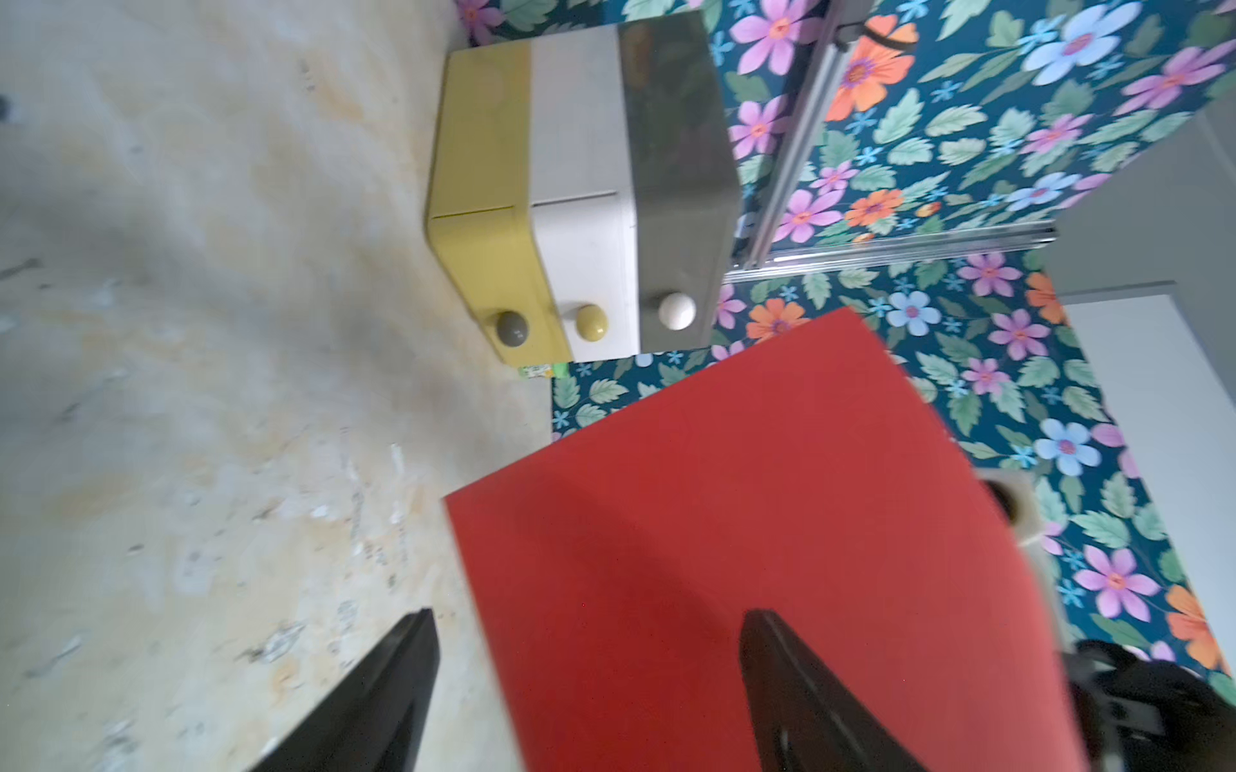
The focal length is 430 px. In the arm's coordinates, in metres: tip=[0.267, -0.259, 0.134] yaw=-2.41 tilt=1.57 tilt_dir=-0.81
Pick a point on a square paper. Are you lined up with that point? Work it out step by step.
Square paper: at (769, 534)
Going straight down, the gripper lands at: (78, 680)
Gap right in the picture ~ 0.001 m
Gap up in the picture ~ 0.022 m
Picture right, in the arm's axes = (cos(yaw), sin(yaw)) = (cos(-2.41), sin(-2.41)) = (-0.744, -0.668)
Picture up, in the arm's axes = (-sin(yaw), cos(yaw)) = (0.668, -0.744)
Move = gap right * picture right + gap up * picture up = 0.001 * (-0.744, -0.668) + 0.022 * (0.668, -0.744) = (0.014, -0.017) m
Target = tip + move = (0.267, -0.259) + (0.014, -0.017) = (0.281, -0.276) m
Length of the move = sqrt(0.014**2 + (-0.017)**2) = 0.022 m
Lined up (within 0.02 m)? 0.022 >= 0.02, so no
